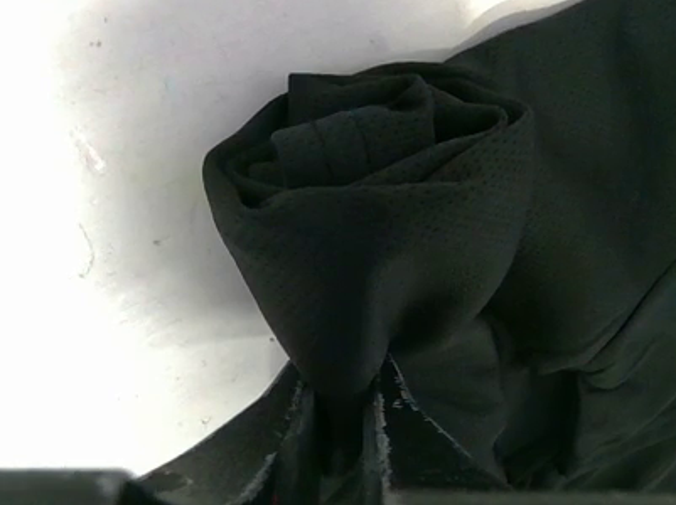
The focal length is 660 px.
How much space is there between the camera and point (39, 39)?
0.11m

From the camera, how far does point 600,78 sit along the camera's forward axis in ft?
0.47

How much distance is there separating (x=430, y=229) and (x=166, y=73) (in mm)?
53

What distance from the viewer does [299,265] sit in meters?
0.12

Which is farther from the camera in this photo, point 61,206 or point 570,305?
point 570,305

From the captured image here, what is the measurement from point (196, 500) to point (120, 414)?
10.0 cm

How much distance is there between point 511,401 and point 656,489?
0.381 feet

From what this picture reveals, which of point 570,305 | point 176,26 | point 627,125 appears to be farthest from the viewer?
point 570,305

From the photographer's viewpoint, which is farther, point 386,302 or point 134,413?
point 134,413

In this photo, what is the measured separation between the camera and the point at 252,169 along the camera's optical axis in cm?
12.3

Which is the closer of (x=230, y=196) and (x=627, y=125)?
(x=230, y=196)

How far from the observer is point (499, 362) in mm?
185

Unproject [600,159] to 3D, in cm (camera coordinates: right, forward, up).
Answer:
(6.2, 15.3, 2.2)

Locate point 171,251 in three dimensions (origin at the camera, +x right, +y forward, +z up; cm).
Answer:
(-3.4, 13.6, 0.0)

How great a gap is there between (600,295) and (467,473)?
108 mm

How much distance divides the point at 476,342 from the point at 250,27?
10.0 centimetres

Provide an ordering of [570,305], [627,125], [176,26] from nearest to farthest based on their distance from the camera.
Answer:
1. [176,26]
2. [627,125]
3. [570,305]

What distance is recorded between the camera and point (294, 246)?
0.12 m

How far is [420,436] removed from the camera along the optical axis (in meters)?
0.09

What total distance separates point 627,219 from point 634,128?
2.5 cm

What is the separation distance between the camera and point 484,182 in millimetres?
122

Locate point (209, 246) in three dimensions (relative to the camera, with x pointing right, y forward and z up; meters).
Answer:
(-0.026, 0.138, 0.001)

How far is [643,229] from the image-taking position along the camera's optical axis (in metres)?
0.17
